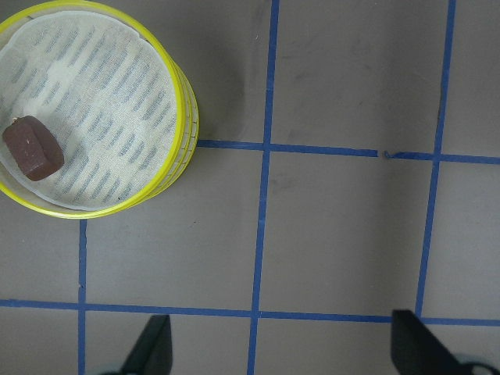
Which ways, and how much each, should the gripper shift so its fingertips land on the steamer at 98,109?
Looks like 181 millimetres to the left, 121 millimetres up and 248 millimetres forward.

